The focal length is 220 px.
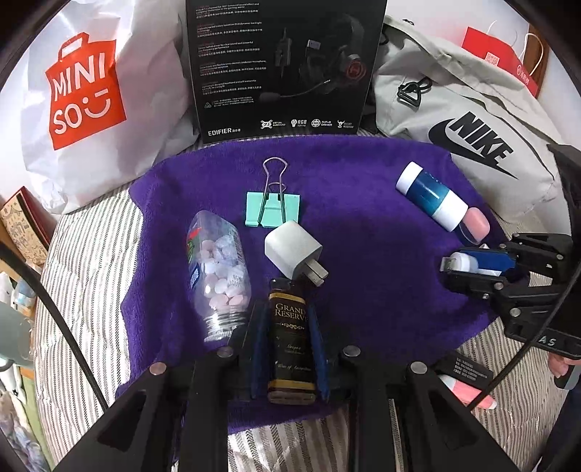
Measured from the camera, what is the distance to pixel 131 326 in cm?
10.1

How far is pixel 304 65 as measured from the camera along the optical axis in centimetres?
17.9

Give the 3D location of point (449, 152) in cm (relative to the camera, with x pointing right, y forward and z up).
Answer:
(20.8, 20.9, 12.7)

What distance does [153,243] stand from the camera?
0.132m

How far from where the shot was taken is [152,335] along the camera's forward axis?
101mm

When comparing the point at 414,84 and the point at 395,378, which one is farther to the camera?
the point at 414,84

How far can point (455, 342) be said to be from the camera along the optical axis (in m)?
0.125

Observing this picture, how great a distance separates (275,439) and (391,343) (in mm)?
100

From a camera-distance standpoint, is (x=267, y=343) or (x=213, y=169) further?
(x=213, y=169)

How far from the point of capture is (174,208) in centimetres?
16.1

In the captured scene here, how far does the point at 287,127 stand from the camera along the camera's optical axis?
0.248 meters

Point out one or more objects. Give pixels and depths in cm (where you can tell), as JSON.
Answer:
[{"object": "white charger plug", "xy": [293, 249], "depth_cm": 13.7}, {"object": "purple towel", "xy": [374, 254], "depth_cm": 16.8}, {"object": "grey Nike bag", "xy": [472, 138]}, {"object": "black headset box", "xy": [283, 65], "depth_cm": 17.6}, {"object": "striped bedcover", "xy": [91, 261]}, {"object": "green binder clip", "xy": [273, 209], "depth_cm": 16.9}]

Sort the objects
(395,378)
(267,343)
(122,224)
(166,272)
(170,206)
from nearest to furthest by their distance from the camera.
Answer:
1. (395,378)
2. (267,343)
3. (166,272)
4. (170,206)
5. (122,224)

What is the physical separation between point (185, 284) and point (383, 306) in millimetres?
141

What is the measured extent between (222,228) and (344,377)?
110 mm

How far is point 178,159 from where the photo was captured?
0.566ft

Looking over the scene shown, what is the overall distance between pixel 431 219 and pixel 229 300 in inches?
8.01

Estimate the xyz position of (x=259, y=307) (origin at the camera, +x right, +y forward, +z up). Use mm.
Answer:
(-14, 112, -29)
